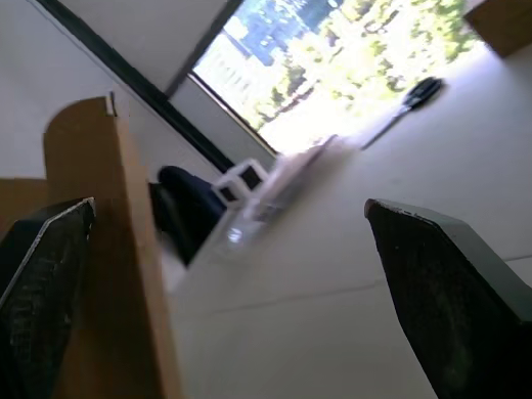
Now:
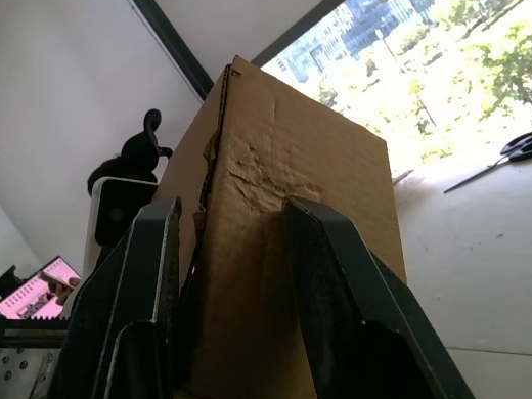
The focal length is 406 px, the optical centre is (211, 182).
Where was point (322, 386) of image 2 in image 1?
on the gripper
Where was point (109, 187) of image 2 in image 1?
moved
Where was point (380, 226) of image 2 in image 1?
moved
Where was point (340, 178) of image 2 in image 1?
moved
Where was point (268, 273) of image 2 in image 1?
moved
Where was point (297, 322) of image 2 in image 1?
on the gripper
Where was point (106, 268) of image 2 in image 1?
on the gripper
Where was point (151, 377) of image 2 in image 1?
on the gripper
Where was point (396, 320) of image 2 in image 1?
on the gripper
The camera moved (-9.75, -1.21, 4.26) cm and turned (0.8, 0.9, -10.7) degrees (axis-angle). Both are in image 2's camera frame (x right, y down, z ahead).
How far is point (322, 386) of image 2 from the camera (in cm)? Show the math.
In image 1: it moves with the camera, so can't triangulate
Depth by eye: about 7.0 cm
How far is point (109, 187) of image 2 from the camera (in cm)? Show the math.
In image 1: it moved, so can't triangulate
Depth by eye: about 21.4 cm
